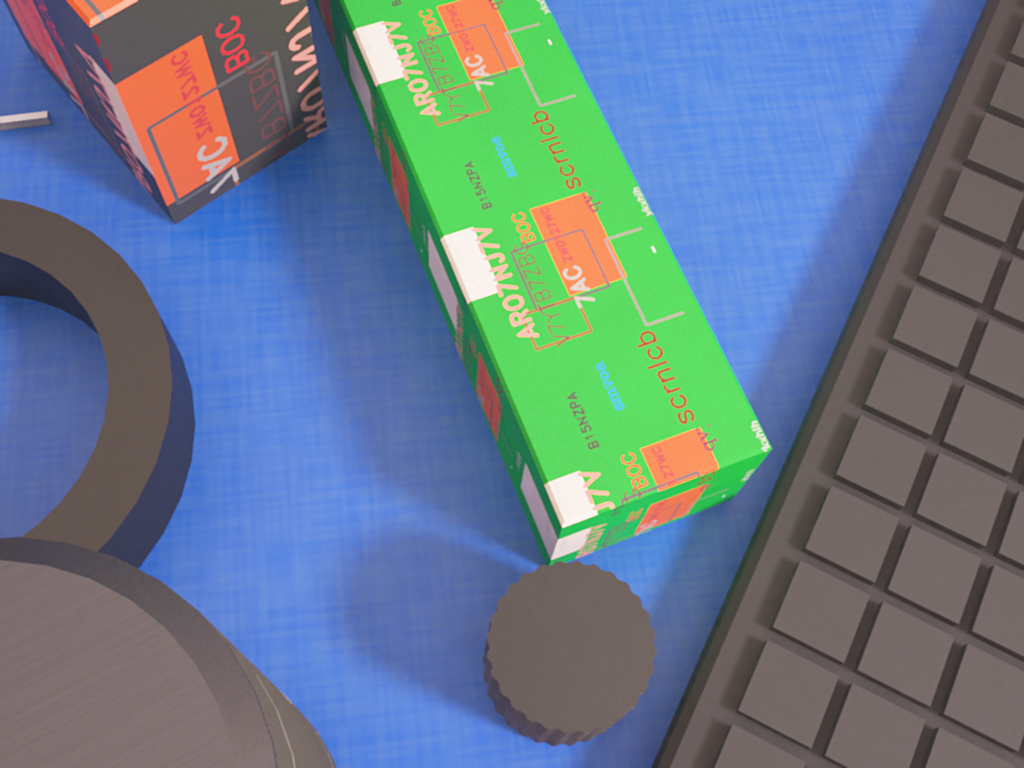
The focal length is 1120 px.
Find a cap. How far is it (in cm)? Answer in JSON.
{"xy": [567, 653], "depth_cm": 21.8}
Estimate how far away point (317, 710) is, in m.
0.239
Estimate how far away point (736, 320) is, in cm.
28.0
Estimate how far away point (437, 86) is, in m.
0.259
